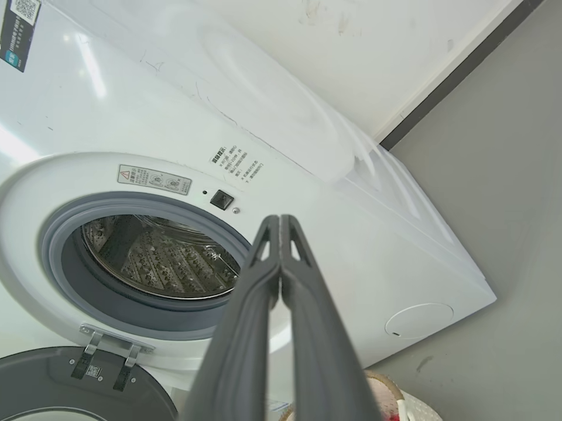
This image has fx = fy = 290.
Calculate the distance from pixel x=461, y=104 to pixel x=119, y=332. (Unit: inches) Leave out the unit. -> 39.2
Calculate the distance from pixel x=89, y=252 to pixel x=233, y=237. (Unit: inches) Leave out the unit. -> 12.7
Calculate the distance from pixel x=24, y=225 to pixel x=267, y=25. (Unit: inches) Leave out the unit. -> 27.9
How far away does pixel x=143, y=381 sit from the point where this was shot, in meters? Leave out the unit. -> 0.539
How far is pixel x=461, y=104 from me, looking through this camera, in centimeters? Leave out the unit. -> 78.7
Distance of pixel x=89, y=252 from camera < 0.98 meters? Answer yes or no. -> Yes.
